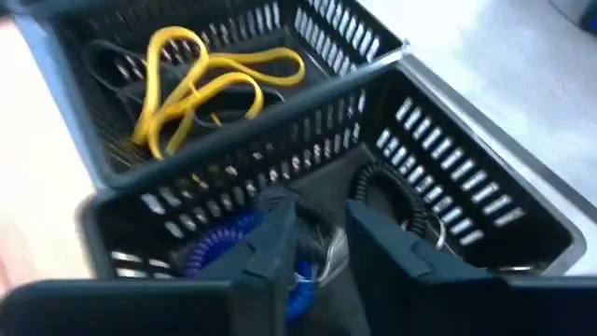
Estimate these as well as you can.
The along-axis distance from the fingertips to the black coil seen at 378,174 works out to 7.1 cm.
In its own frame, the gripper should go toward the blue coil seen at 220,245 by 5.1 cm left and 3.9 cm down.
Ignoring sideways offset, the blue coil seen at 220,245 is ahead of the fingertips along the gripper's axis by 4.0 cm.
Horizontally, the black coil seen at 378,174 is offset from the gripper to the right.
